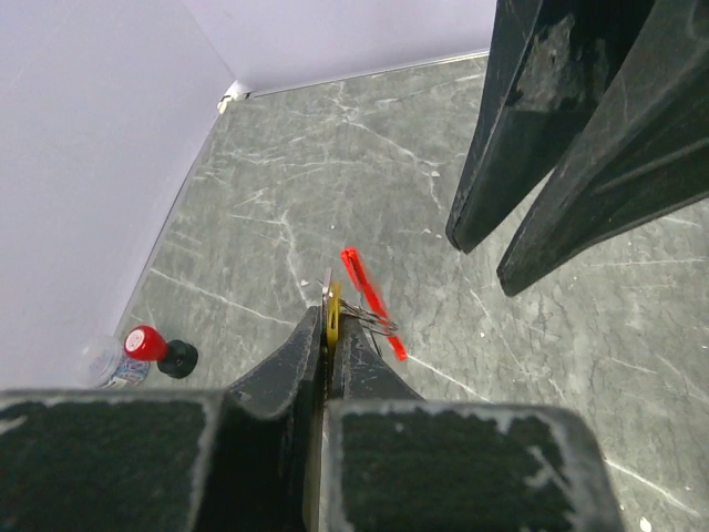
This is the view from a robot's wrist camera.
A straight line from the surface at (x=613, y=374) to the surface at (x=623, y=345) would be 0.026 m long.
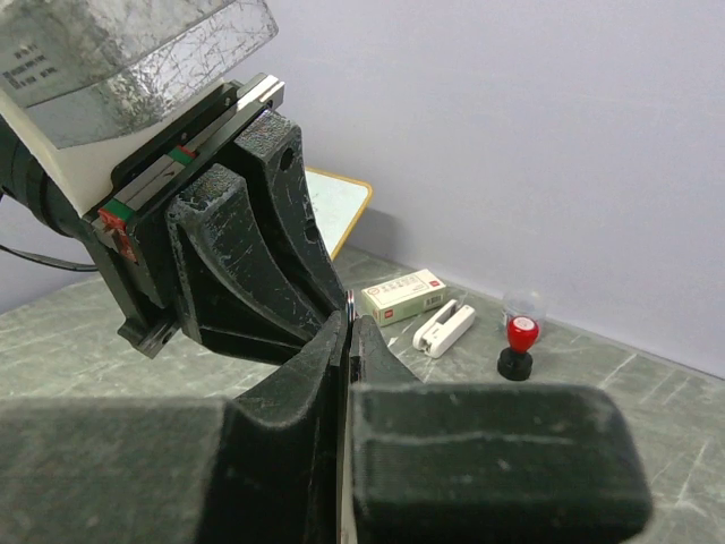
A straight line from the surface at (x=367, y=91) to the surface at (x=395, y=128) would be 0.073 m long.
